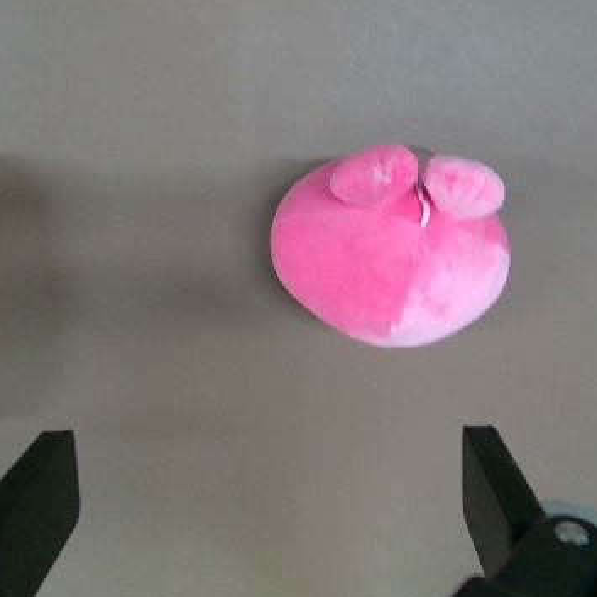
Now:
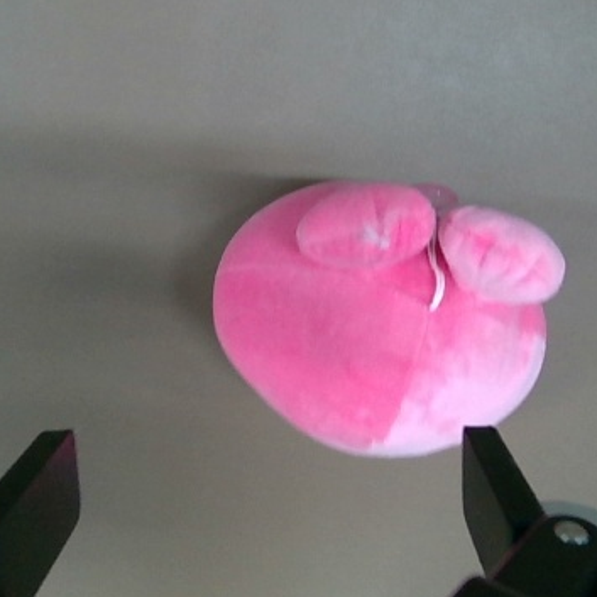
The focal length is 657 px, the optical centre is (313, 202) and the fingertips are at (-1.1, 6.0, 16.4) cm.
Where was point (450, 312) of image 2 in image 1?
[435, 227]
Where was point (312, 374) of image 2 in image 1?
[347, 280]
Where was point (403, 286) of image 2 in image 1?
[402, 213]
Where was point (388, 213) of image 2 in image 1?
[387, 160]
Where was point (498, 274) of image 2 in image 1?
[460, 195]
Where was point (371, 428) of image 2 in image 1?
[390, 313]
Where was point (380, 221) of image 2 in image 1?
[382, 165]
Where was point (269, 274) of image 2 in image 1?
[312, 217]
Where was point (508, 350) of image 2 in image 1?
[477, 253]
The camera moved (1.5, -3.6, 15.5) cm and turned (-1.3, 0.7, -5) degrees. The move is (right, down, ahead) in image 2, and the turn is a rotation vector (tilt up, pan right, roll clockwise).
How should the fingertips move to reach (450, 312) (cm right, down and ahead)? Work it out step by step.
Match in image 1: (435, 227)
Lens distortion: small
Without the rotation = (435, 227) rotated by (1.3, -0.7, 5) degrees = (425, 222)
Disparity in y = 222 - 312 = -90 px
Pixels from centre = 222 - 202 = 20 px
Depth = (focal length * move down - pixels from centre * move ahead) / disparity = (657 * (-3.6) - 20 * 15.5) / (-90) = (-2365.2 - 310) / (-90) = -2675.2 / (-90) = 29.7 cm
Right of the camera = (x - centre x) * depth / focal length = (450 - 313) * 29.7 / 657 = 6.2 cm
Down from the camera = (y - centre y) * depth / focal length = (312 - 202) * 29.7 / 657 = 5.0 cm
From the fingertips = (right, down, depth) - fingertips = (6.2, 5.0, 29.7) - (-1.1, 6.0, 16.4) = (7.3, -1.0, 13.3) cm
Would the fingertips close on that exact spot? no
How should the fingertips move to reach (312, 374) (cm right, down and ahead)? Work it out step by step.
Match in image 1: (347, 280)
Lens distortion: small
Without the rotation = (347, 280) rotated by (1.3, -0.7, 5) degrees = (333, 267)
Disparity in y = 267 - 374 = -107 px
Pixels from centre = 267 - 202 = 65 px
Depth = (focal length * move down - pixels from centre * move ahead) / disparity = (657 * (-3.6) - 65 * 15.5) / (-107) = (-2365.2 - 1007.5) / (-107) = -3372.7 / (-107) = 31.5 cm
Right of the camera = (x - centre x) * depth / focal length = (312 - 313) * 31.5 / 657 = 0.0 cm
Down from the camera = (y - centre y) * depth / focal length = (374 - 202) * 31.5 / 657 = 8.2 cm
From the fingertips = (right, down, depth) - fingertips = (0.0, 8.2, 31.5) - (-1.1, 6.0, 16.4) = (1.1, 2.2, 15.1) cm
Would the fingertips close on that exact spot? no
